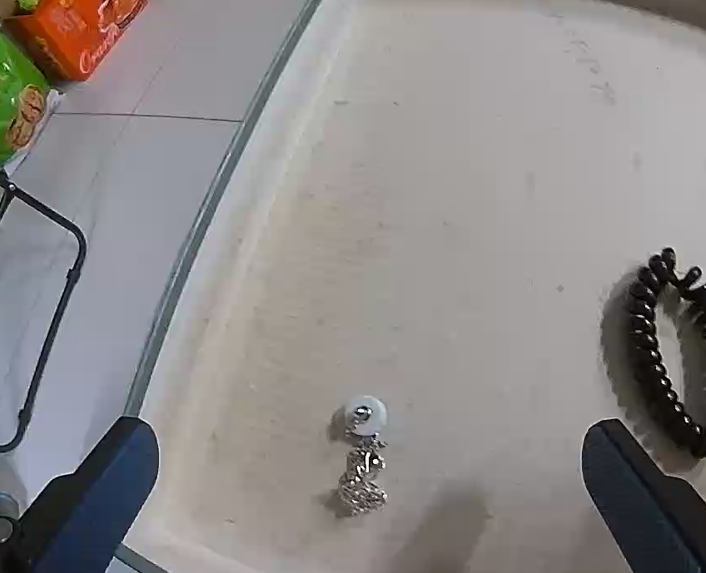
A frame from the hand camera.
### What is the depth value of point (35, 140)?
The camera is 1075 mm from point (35, 140).

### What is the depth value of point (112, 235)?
The camera is 916 mm from point (112, 235).

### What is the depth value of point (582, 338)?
The camera is 149 mm from point (582, 338).

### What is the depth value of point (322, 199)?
The camera is 185 mm from point (322, 199).

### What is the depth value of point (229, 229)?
The camera is 166 mm from point (229, 229).

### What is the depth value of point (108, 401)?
The camera is 790 mm from point (108, 401).

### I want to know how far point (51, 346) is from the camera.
854 mm.

